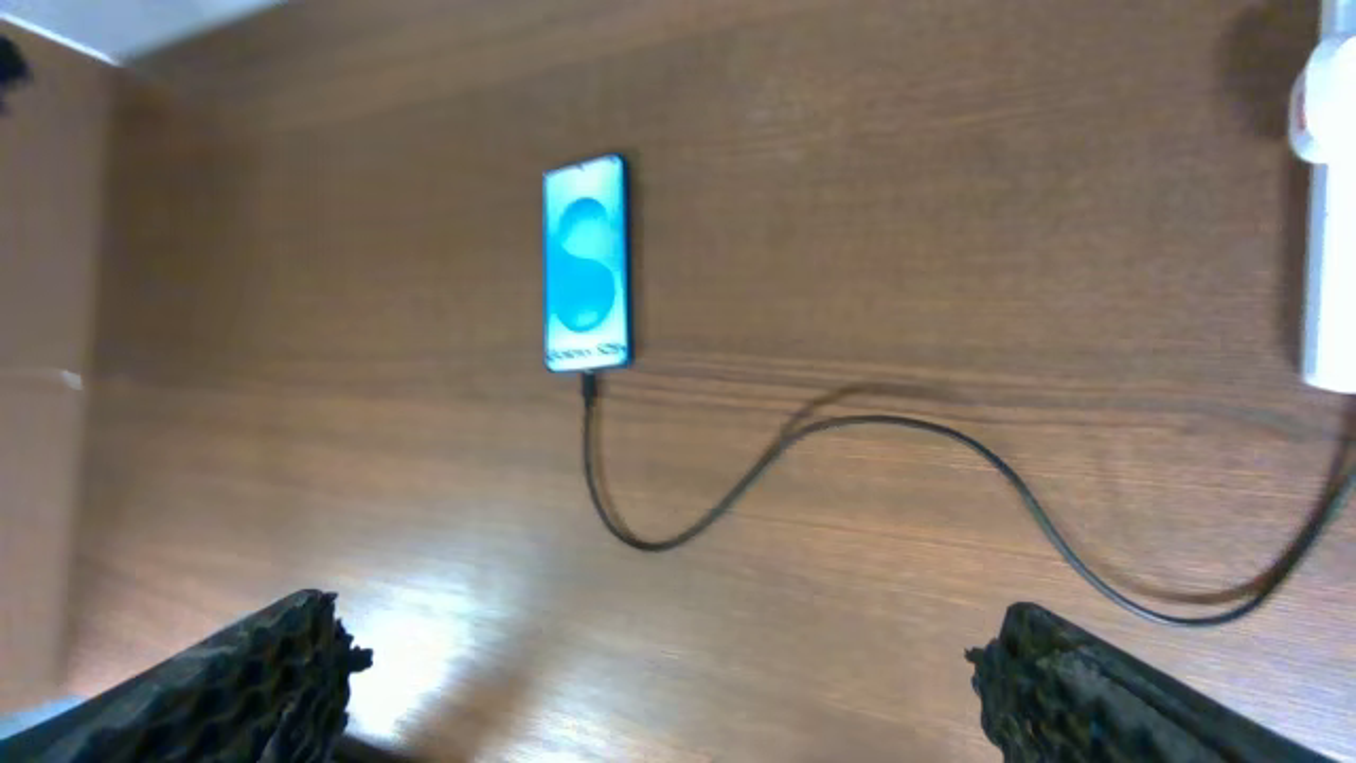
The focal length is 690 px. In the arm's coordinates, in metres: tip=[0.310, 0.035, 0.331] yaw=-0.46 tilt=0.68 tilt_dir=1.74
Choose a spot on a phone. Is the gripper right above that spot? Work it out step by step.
Phone: pixel (585, 244)
Going straight down, the gripper lands at: (926, 494)
Offset right in the picture ≈ -0.237 m
Offset up in the picture ≈ 0.178 m
Picture right, in the arm's axes = (cos(yaw), sin(yaw)) = (cos(-0.46), sin(-0.46)) = (0.896, -0.444)
Picture up, in the arm's axes = (-sin(yaw), cos(yaw)) = (0.444, 0.896)
Move = offset right × picture right + offset up × picture up = -0.237 × (0.896, -0.444) + 0.178 × (0.444, 0.896) = (-0.133, 0.265) m
Target = tip + move = (0.310, 0.035) + (-0.133, 0.265) = (0.177, 0.300) m
Length of the move = √((-0.133)² + 0.265²) = 0.297 m
Lined up (within 0.02 m)? 0.297 ≥ 0.02, so no
